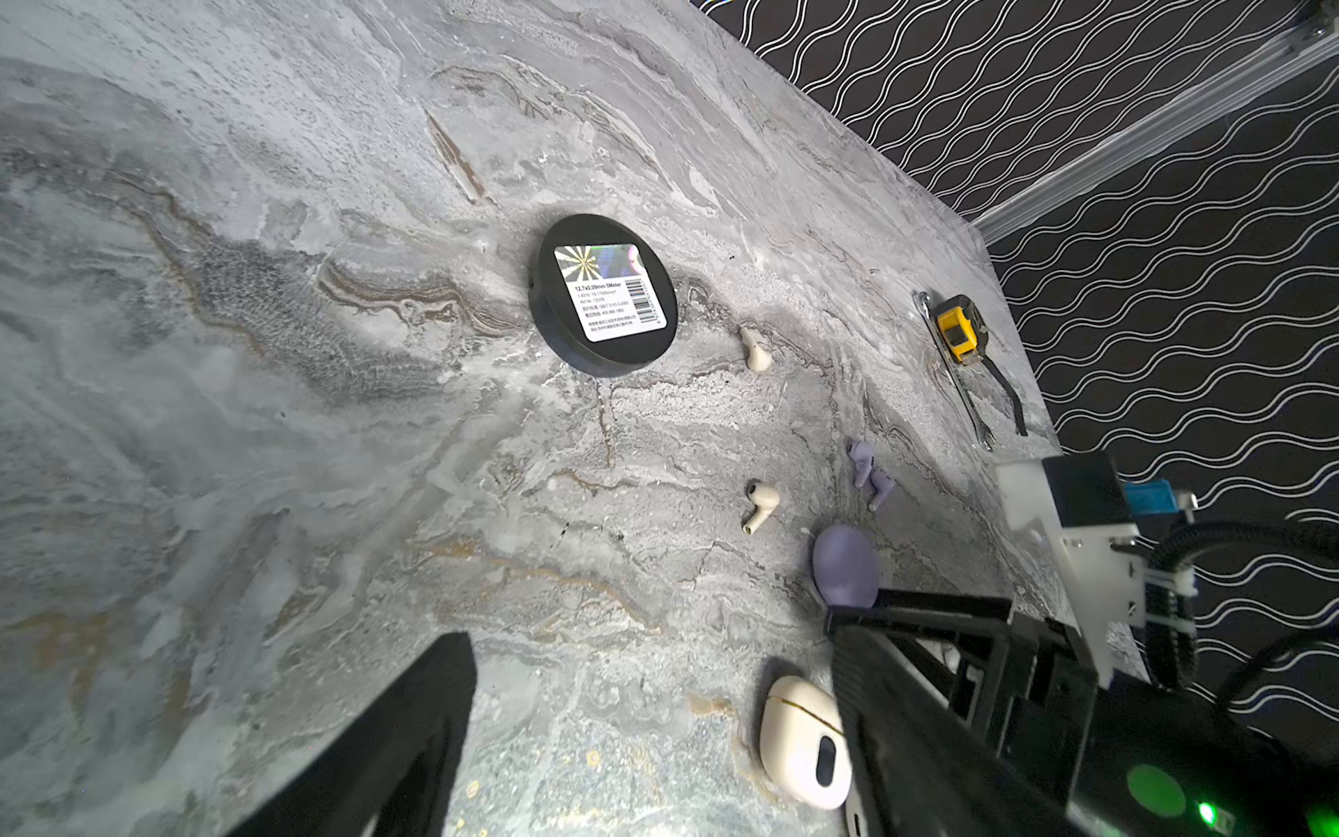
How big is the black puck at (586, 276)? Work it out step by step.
Physical span ~ 7.9 cm
Edge pixels: (554, 225), (644, 365)
Apparent span = sqrt((644 - 554)**2 + (365 - 225)**2) = 166 px
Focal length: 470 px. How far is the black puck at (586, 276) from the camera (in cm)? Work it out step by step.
Distance from the camera = focal length * physical span / apparent span = 470 * 7.9 / 166 = 22.4 cm
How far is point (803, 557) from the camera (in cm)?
29.3
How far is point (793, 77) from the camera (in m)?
0.579
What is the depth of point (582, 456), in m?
0.227
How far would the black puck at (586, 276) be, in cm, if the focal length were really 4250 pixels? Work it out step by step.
Distance from the camera = focal length * physical span / apparent span = 4250 * 7.9 / 166 = 202.3 cm
